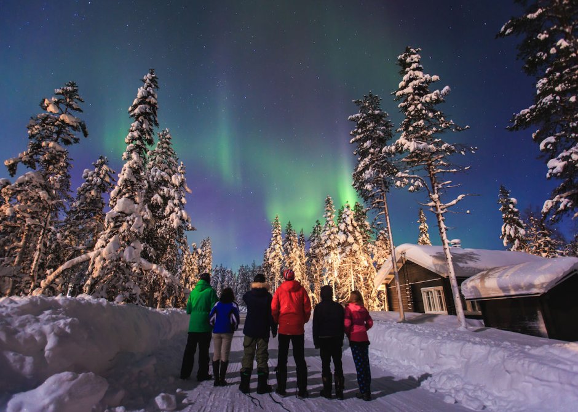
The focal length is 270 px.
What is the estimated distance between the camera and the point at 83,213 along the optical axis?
22469 mm

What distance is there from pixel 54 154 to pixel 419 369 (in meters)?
21.0

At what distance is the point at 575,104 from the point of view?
11.0 meters

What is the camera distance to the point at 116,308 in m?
5.97

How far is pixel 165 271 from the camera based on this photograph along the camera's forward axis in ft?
47.8

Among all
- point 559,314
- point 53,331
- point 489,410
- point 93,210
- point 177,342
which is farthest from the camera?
point 93,210

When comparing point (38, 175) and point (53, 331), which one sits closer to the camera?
point (53, 331)

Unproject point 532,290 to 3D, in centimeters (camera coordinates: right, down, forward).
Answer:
(1220, 423, 1375)

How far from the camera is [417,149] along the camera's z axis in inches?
632

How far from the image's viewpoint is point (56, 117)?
1692 centimetres

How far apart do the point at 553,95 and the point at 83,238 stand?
1436 inches

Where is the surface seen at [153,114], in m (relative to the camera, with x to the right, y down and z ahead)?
(-8.68, -5.87, 17.55)

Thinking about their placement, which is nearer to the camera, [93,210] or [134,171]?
[134,171]

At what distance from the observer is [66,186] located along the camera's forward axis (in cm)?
2606

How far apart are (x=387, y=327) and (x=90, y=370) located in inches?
427

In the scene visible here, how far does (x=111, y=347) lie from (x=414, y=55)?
21.4 meters

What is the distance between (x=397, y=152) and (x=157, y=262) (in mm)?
18086

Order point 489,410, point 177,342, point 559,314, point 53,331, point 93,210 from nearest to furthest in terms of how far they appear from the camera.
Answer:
point 53,331
point 489,410
point 177,342
point 559,314
point 93,210

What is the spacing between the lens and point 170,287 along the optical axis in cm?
1555

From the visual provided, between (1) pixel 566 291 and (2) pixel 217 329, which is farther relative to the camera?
(1) pixel 566 291

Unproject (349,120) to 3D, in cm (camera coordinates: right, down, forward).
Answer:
(513, -724, 2322)

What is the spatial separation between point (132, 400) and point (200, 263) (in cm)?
6325

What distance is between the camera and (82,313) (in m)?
4.82
